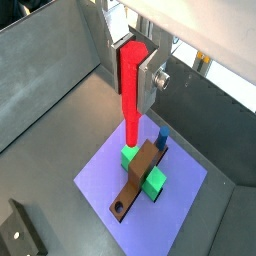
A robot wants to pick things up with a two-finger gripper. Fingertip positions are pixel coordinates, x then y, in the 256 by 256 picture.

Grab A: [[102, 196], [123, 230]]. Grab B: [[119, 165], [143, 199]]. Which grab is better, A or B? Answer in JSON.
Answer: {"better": "B", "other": "off_balance"}

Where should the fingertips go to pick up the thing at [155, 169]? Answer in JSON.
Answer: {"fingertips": [[124, 170], [165, 193]]}

